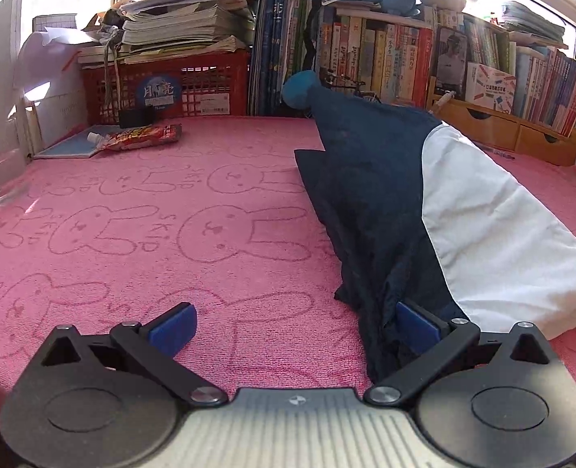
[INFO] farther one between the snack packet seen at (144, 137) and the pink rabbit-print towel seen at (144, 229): the snack packet
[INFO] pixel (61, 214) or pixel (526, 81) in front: pixel (61, 214)
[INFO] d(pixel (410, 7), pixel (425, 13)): 4.5 centimeters
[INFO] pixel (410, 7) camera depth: 46.8 centimeters
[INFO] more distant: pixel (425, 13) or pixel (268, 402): pixel (425, 13)
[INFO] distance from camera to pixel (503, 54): 49.8 centimeters
